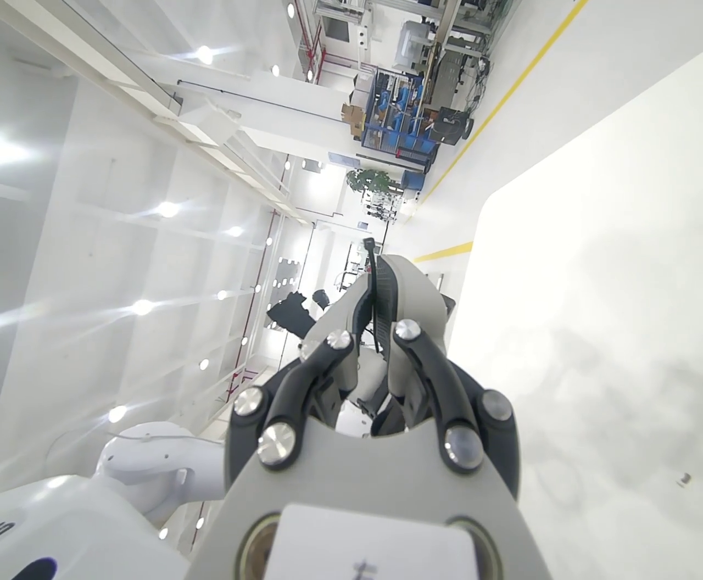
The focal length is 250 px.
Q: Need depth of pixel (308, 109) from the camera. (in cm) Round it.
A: I'd estimate 451 centimeters.
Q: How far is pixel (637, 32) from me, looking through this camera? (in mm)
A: 1067 millimeters from the camera.
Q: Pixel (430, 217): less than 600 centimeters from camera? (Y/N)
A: Y
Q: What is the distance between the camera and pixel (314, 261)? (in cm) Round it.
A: It's about 722 centimeters away.
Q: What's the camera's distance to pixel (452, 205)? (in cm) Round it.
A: About 311 centimeters.
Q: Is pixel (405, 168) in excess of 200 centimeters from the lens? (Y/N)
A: Y
